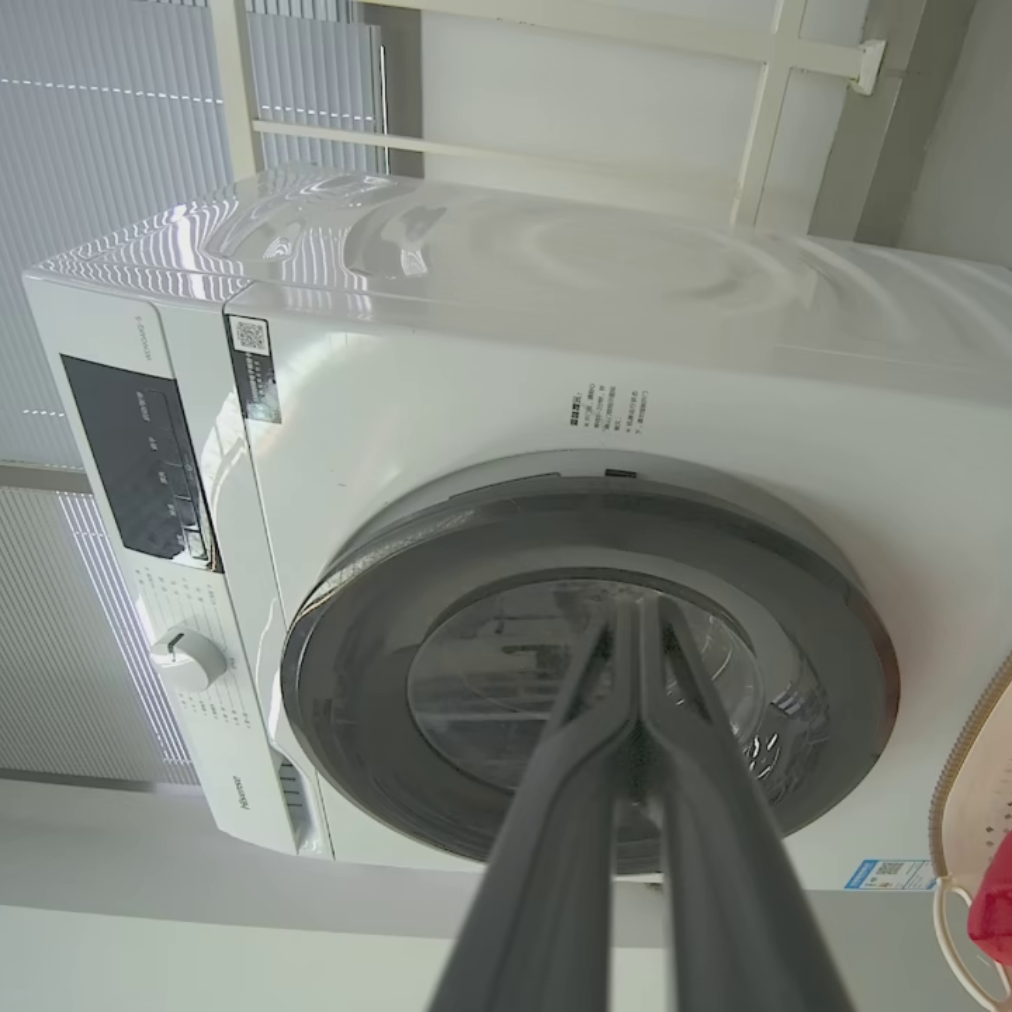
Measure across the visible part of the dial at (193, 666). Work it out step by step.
Real span ≈ 5.4 cm
Opposite edges: (163, 635), (211, 684)
Span in the image = sqrt((211 - 163)^2 + (684 - 635)^2) = 69 px
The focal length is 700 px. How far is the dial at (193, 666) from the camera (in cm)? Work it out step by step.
Distance from the camera = focal length * real span / span in the image = 700 * 5.4 / 69 = 54.8 cm
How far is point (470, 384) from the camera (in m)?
0.412
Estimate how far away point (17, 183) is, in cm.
125.9
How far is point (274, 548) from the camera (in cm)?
47.3
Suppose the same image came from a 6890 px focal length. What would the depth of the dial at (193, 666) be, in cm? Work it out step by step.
Distance from the camera = focal length * real span / span in the image = 6890 * 5.4 / 69 = 539.2 cm
